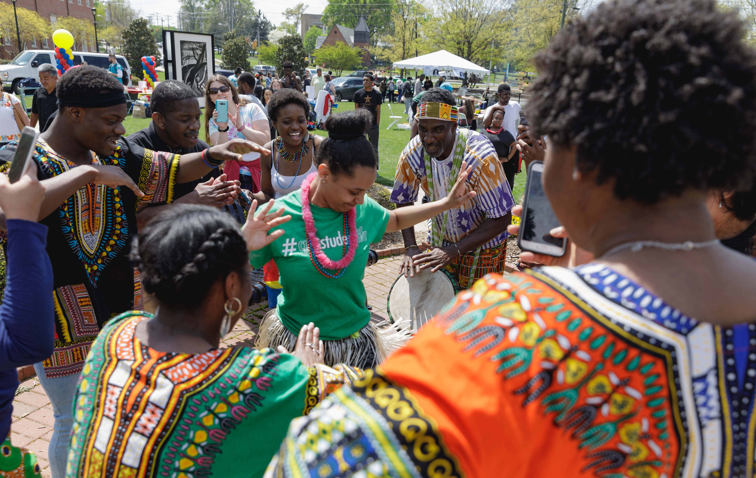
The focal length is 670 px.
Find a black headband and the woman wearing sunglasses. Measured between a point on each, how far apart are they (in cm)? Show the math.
Black headband: at (93, 100), depth ≈ 173.2 cm
Woman wearing sunglasses: at (235, 128), depth ≈ 364.0 cm
Offset across the image ≈ 24.7 cm
Depth offset = 364.0 - 173.2 = 190.8 cm
Distance = √(offset across the image² + depth offset²) = √(24.7² + 190.8²) = 192.4 cm
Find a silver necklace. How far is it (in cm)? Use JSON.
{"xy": [661, 245], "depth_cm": 87.0}
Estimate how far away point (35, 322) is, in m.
1.18
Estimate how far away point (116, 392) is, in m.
1.13
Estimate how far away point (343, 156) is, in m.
1.74
